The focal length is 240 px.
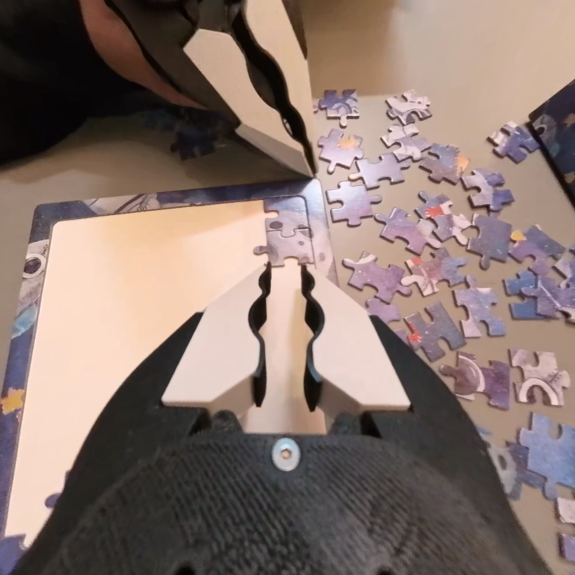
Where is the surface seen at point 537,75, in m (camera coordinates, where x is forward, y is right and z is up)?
(0.214, 0.222, 0.189)

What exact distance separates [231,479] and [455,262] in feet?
0.61

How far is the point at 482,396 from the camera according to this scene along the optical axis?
0.15 metres

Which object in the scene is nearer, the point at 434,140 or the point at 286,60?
the point at 286,60

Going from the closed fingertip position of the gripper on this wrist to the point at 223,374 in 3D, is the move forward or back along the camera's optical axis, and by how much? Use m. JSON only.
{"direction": "back", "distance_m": 0.082}

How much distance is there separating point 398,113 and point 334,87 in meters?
0.06

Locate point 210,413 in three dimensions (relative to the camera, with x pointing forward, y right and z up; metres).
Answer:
(0.063, -0.020, -0.033)

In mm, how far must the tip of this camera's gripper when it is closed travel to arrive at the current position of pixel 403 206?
104

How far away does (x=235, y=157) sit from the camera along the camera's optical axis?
0.19 metres

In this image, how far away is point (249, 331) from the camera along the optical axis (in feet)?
0.28

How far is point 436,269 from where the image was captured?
0.552 feet

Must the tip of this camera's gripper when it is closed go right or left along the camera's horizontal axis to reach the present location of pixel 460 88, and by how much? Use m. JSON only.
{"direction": "right", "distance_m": 0.152}

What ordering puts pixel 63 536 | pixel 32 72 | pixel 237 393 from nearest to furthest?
pixel 63 536, pixel 237 393, pixel 32 72

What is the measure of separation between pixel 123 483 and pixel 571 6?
1.574ft

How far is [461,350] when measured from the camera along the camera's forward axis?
15.5 cm

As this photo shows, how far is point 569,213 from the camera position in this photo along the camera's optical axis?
17.9cm

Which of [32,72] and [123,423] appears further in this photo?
[32,72]

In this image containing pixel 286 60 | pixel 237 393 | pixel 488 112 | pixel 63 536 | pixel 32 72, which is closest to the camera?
pixel 63 536

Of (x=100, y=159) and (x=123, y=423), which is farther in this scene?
(x=100, y=159)

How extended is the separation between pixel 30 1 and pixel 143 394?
241 mm

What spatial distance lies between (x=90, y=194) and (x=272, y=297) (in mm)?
162

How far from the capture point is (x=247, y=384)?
0.07 metres

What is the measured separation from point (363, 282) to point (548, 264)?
13.3 cm

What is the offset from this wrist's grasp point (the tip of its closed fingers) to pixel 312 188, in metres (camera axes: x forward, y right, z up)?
(0.033, 0.019, 0.062)

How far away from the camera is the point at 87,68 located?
0.17 metres

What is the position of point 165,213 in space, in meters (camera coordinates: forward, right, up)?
(0.181, -0.091, 0.055)

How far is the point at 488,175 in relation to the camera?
0.614ft
